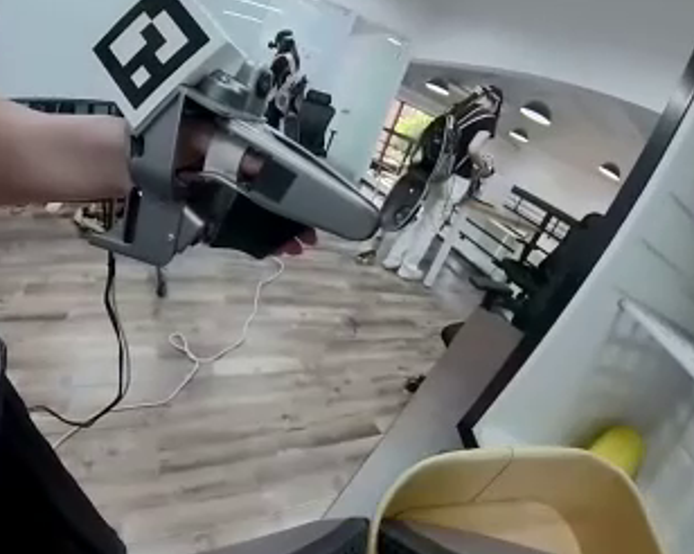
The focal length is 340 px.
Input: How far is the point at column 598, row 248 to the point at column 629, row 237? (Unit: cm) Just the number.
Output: 2.6
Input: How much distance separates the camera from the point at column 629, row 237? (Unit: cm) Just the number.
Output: 20.2
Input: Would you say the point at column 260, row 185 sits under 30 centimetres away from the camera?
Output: yes
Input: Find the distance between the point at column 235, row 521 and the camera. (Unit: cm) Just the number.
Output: 80.5
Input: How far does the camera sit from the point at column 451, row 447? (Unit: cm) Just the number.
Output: 33.6
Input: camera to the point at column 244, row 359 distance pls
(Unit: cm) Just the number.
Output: 142.5
